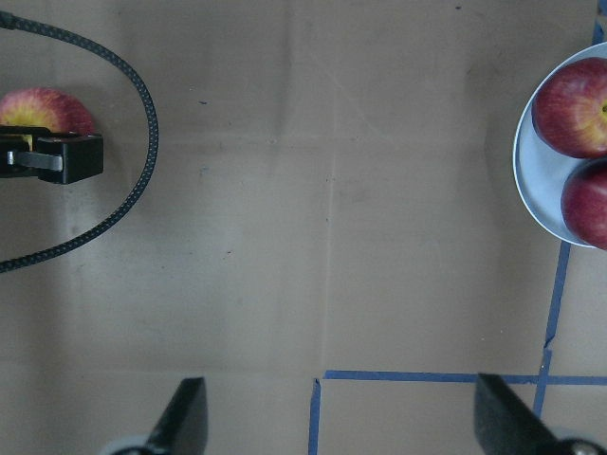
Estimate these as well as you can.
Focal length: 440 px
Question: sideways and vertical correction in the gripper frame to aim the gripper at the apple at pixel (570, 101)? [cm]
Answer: right by 19.0 cm; up by 13.4 cm

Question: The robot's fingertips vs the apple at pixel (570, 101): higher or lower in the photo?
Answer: lower

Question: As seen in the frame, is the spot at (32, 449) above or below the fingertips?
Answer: below

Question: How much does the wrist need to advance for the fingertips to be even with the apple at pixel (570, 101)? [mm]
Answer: 192 mm

